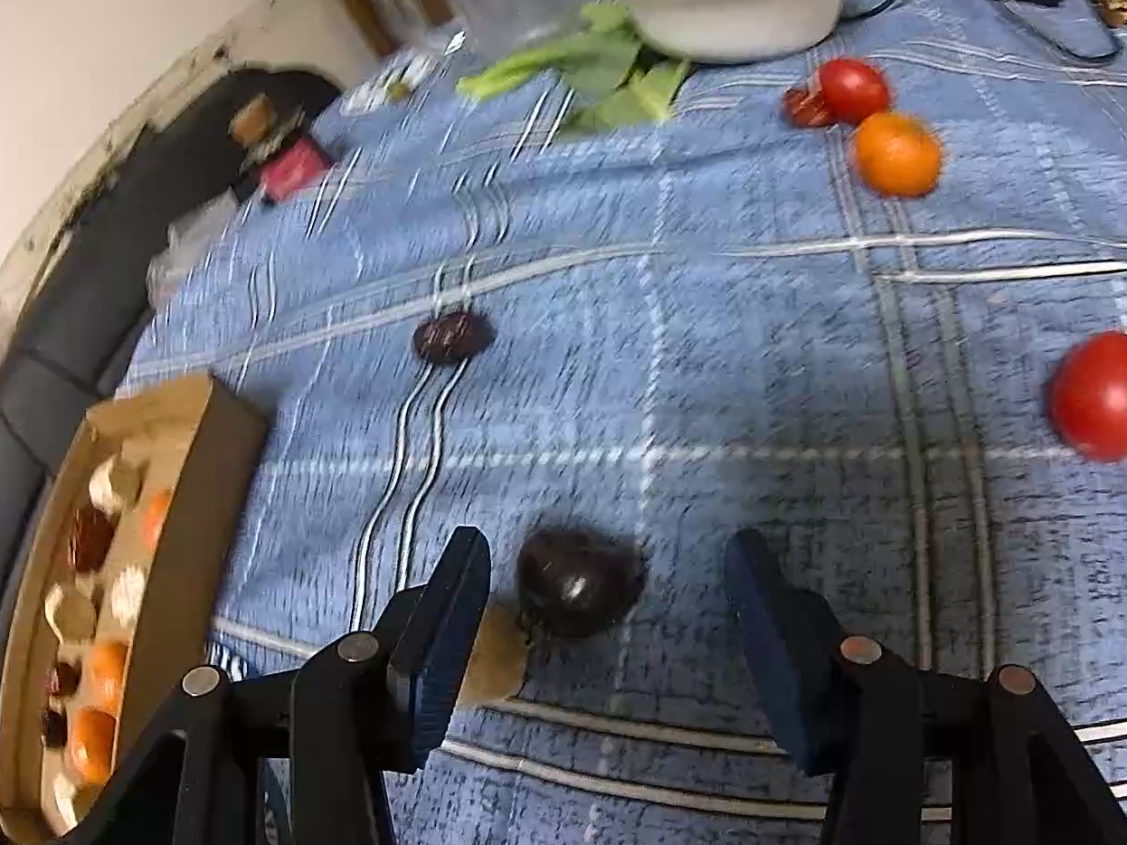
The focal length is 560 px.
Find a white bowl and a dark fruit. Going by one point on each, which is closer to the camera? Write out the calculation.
White bowl: pixel (783, 10), depth ≈ 20.4 cm
Dark fruit: pixel (582, 582), depth ≈ 11.6 cm
Comparison: 11.6 < 20.4
Closer to the camera: dark fruit
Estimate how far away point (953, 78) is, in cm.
19.0
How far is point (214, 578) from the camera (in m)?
0.177
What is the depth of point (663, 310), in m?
0.171
